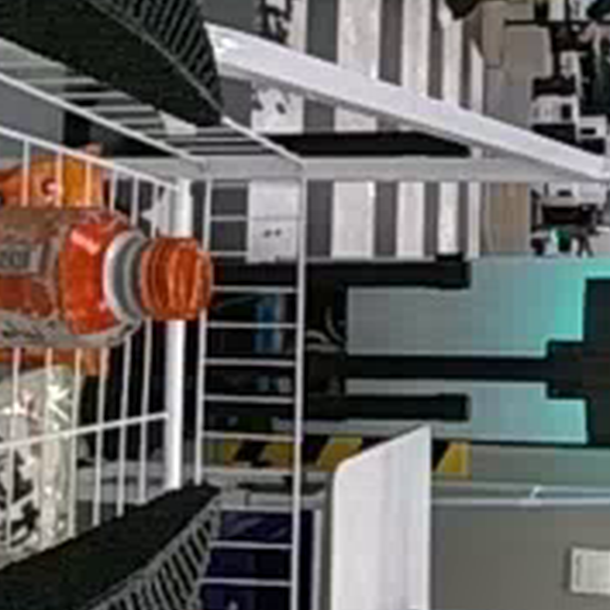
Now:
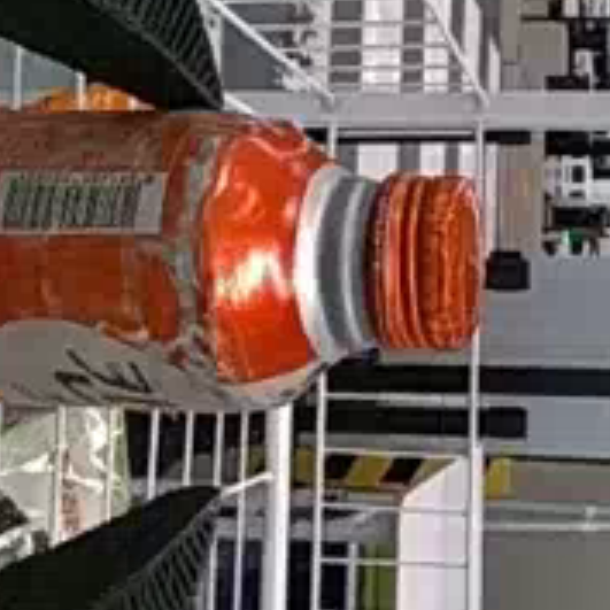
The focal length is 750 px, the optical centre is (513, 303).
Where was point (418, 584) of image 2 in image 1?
[355, 540]
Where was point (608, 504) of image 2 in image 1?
[547, 483]
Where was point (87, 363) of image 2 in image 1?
[14, 327]
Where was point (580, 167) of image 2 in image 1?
hidden
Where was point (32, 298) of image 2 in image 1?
out of view
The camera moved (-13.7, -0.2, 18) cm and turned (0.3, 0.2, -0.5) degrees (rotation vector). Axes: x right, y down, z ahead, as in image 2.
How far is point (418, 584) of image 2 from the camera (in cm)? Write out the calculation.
Match in image 1: (355, 540)
Lens distortion: small
Corrected for the turn = (355, 540) rotated by (-0.3, -0.2, 0.5) degrees = (350, 543)
Disparity in x = 350 − 418 = -68 px
Pixels from centre = 350 − 513 = -163 px
Depth = (focal length × move right − pixels from centre × move ahead) ÷ disparity = (750 × (-13.7) − (-163) × 18) ÷ (-68) = (-10275 − (-2934)) ÷ (-68) = -7341 ÷ (-68) = 108.0 cm
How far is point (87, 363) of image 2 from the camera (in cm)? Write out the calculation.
Match in image 1: (14, 327)
Lens distortion: too large to triangulate
Depth by eye ≈ 14.0 cm
